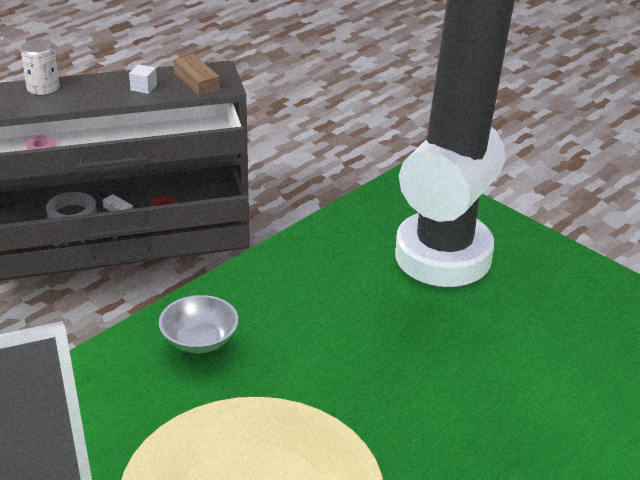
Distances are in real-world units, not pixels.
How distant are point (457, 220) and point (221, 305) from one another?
0.276 m

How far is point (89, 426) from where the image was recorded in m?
1.098

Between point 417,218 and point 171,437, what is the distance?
42.2 cm

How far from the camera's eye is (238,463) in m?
1.059

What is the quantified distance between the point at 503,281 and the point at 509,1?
1.113 feet

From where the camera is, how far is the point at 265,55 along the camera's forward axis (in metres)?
3.740

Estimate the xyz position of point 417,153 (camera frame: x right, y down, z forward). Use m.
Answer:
(0.104, -0.092, 1.207)

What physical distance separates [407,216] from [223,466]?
46.0 centimetres

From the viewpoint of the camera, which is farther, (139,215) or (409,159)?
(139,215)

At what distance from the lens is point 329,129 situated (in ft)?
11.046

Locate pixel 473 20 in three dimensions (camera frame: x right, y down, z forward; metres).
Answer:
(0.150, -0.214, 1.106)

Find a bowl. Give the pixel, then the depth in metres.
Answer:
[198,323], 1.218 metres

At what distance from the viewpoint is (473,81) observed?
114.6 cm

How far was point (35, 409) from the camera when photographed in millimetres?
915

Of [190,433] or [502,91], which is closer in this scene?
[190,433]

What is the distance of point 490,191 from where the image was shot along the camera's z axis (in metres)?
3.118

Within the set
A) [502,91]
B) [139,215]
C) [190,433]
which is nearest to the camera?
[190,433]

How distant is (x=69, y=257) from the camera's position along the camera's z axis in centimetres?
261.1
